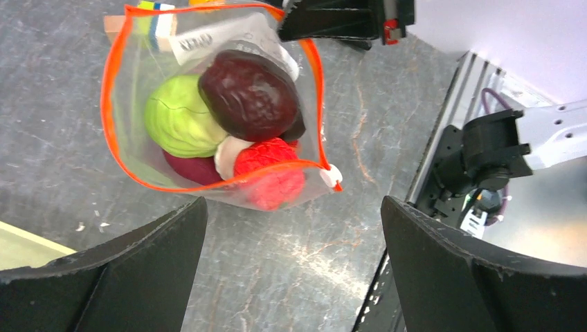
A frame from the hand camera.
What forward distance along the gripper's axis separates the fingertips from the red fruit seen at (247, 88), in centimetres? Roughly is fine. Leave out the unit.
12
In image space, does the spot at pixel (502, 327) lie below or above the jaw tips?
below
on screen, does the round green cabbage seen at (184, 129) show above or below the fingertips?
above
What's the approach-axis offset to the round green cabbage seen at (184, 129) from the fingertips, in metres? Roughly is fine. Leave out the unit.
0.11
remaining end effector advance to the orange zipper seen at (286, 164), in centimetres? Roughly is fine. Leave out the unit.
7
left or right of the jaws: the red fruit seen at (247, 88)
left
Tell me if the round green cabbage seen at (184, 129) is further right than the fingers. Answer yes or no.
no
